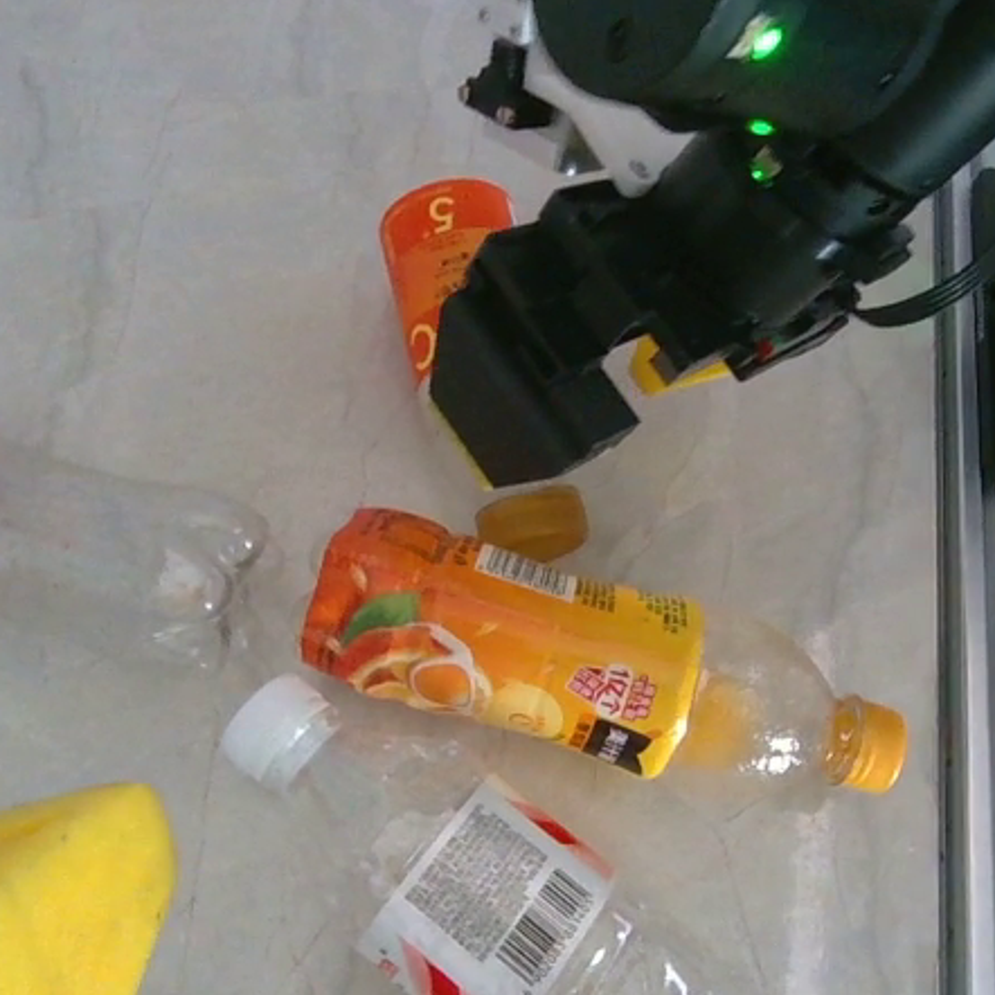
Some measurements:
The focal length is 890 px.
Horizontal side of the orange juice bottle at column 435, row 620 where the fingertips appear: right
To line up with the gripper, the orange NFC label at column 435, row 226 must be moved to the right in this image.
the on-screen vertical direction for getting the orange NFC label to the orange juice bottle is down
